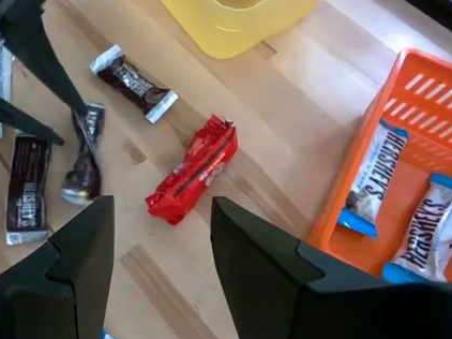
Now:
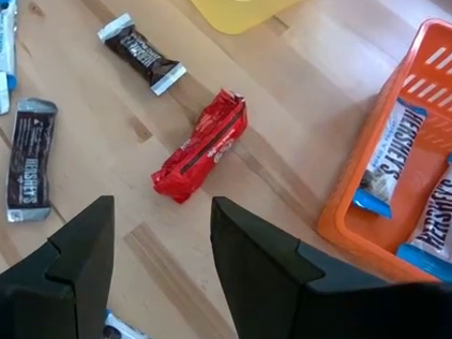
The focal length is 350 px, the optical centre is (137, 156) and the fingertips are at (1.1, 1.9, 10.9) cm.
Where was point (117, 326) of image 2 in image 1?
out of view
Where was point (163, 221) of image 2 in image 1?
[157, 243]
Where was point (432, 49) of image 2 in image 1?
[410, 76]
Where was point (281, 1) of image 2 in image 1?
[268, 29]
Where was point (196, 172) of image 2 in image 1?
[188, 194]
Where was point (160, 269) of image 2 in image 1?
[155, 290]
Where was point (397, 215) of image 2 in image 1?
[382, 234]
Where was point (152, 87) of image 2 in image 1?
[146, 116]
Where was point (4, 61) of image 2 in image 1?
[1, 90]
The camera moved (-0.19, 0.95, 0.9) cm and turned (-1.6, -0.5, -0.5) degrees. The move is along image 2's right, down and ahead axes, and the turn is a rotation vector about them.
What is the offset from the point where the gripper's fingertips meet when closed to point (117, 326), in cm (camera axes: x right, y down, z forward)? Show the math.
Match in image 1: out of view, so can't triangulate
Depth by eye ≈ 20.5 cm
Right of the camera = (x - centre x) * depth / focal length = (117 - 137) * 20.5 / 350 = -1.2 cm
Down from the camera = (y - centre y) * depth / focal length = (326 - 156) * 20.5 / 350 = 10.0 cm
From the fingertips = (right, down, depth) - fingertips = (-1.2, 10.0, 20.5) - (1.1, 1.9, 10.9) = (-2.3, 8.1, 9.6) cm
Between the fingers? no
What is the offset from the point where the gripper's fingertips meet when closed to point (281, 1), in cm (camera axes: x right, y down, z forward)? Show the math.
Match in image 1: (268, 29)
Lens distortion: small
Corrected for the turn = (268, 29) rotated by (1.6, 0.5, 0.5) degrees = (274, 19)
Parallax in y = 19 - 1 = 18 px
Pixels from centre = 19 - 156 = -137 px
Depth = (focal length * move down - pixels from centre * move ahead) / parallax = (350 * 0.95 - (-137) * 0.9) / 18 = (332.5 - (-123.3)) / 18 = 455.8 / 18 = 25.3 cm
Right of the camera = (x - centre x) * depth / focal length = (281 - 137) * 25.3 / 350 = 10.4 cm
Down from the camera = (y - centre y) * depth / focal length = (1 - 156) * 25.3 / 350 = -11.2 cm
From the fingertips = (right, down, depth) - fingertips = (10.4, -11.2, 25.3) - (1.1, 1.9, 10.9) = (9.3, -13.1, 14.4) cm
Between the fingers? no
